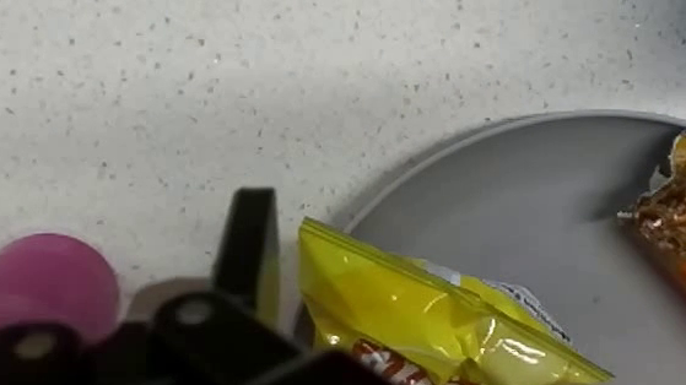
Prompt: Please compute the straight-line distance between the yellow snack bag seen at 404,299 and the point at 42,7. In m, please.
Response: 0.179

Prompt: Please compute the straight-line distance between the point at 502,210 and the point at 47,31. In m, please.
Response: 0.201

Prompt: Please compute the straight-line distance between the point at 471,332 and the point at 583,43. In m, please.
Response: 0.128

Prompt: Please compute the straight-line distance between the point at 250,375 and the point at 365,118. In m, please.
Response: 0.277

